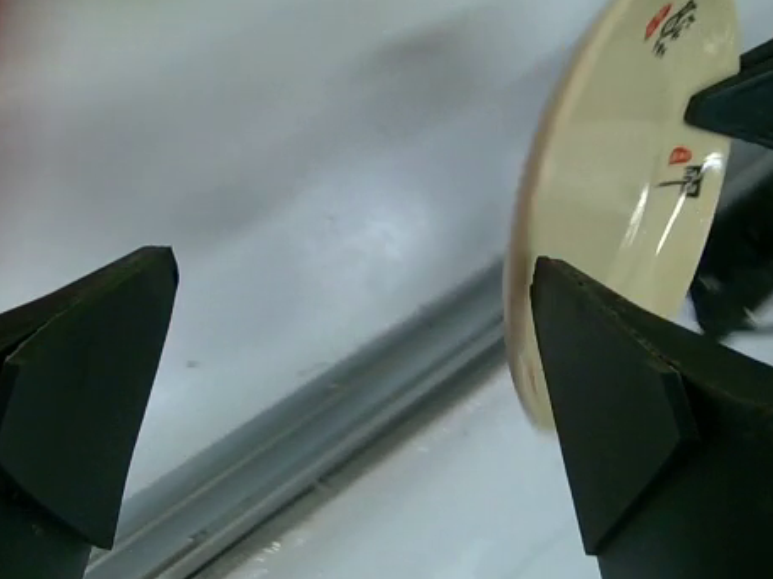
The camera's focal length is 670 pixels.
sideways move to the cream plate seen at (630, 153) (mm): right 95
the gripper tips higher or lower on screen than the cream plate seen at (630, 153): lower
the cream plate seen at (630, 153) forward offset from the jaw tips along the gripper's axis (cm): 8
